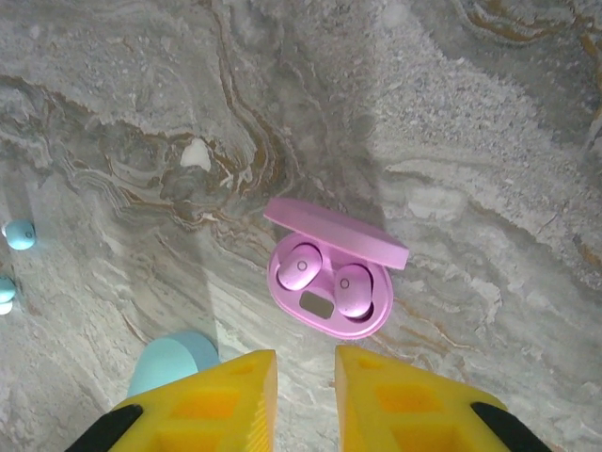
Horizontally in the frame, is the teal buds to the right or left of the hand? left
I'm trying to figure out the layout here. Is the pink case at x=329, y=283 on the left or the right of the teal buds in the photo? right
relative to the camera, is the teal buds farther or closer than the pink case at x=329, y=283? farther
